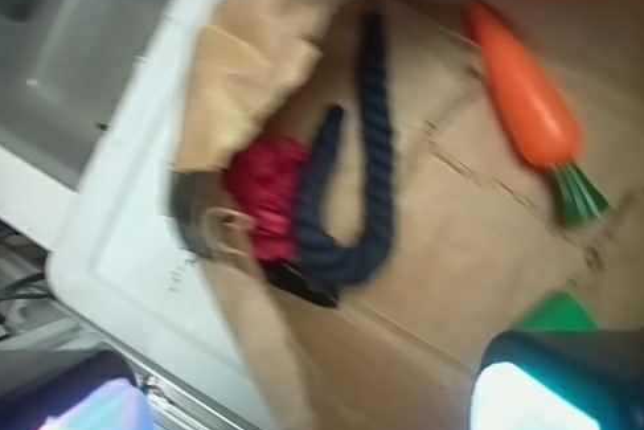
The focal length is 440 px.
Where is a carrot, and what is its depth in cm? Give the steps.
Location: (537, 117)
Endpoints: (472, 1), (592, 217)
Size in pixels = sqrt((592 - 472)^2 + (217 - 1)^2) = 247 px
Real size ≈ 12.4 cm
Distance from the camera = focal length * real size / size in pixels = 440 * 12.4 / 247 = 22.1 cm
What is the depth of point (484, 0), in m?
0.220
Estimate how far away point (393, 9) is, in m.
0.231
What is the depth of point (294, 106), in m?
0.242
